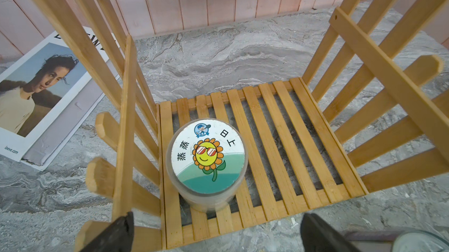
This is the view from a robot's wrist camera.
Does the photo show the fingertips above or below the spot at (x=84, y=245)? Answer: above
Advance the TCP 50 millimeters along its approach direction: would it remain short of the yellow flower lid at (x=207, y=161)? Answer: yes
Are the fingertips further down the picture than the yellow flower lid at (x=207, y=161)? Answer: yes
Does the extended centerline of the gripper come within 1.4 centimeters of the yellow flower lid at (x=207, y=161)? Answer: no
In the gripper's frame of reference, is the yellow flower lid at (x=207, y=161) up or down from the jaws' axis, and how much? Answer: down by 25 millimeters
